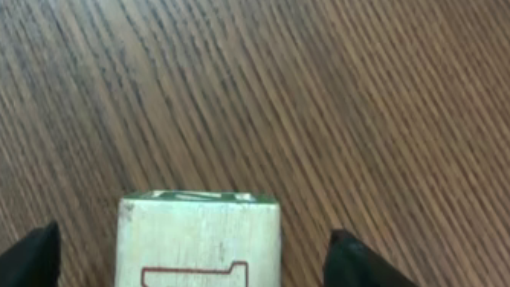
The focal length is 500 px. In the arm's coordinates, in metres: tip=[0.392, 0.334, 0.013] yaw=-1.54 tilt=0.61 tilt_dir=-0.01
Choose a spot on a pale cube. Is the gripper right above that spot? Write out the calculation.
Pale cube: at (199, 251)
Where the gripper would land: (191, 253)
Gap right in the image ≈ 0.001 m
Gap up in the image ≈ 0.001 m
Image right, in the arm's axes = (cos(yaw), sin(yaw)) = (cos(-1.54), sin(-1.54)) = (0.031, -1.000)
Image up, in the arm's axes = (-sin(yaw), cos(yaw)) = (1.000, 0.031)
Move = gap right * image right + gap up * image up = 0.001 * (0.031, -1.000) + 0.001 * (1.000, 0.031) = (0.001, -0.001) m
Goal = tip + move = (0.392, 0.334) + (0.001, -0.001) = (0.393, 0.333) m
Distance to move = sqrt(0.001^2 + (-0.001)^2) = 0.001 m
Lined up (within 0.02 m)? 0.001 < 0.02, so yes
